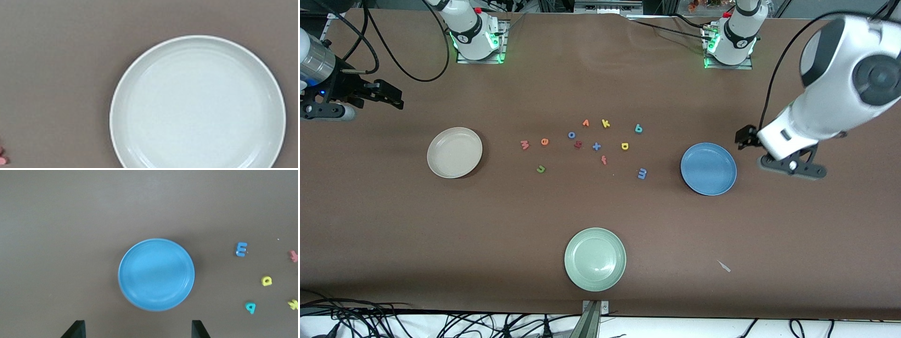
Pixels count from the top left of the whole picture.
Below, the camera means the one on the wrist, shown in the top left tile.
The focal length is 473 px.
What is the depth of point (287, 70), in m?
0.542
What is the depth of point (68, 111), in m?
0.552
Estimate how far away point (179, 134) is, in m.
0.555
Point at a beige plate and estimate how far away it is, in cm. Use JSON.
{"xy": [197, 121], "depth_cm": 55.2}
